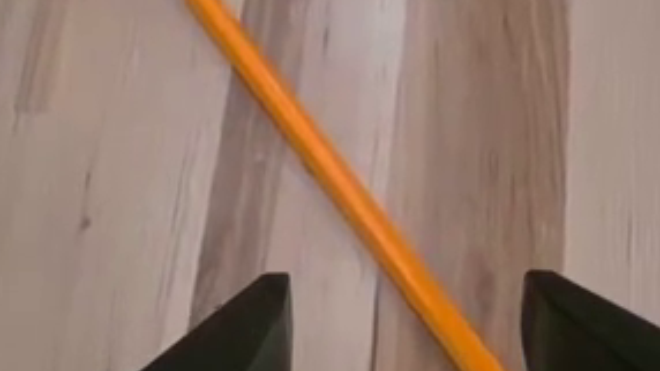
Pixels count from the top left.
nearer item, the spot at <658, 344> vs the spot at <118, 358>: the spot at <658, 344>
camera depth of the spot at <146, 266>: 18.3 cm
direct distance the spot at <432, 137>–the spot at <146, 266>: 7.7 cm
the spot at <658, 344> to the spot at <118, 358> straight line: 13.2 cm
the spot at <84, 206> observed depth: 18.9 cm
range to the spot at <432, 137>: 18.8 cm
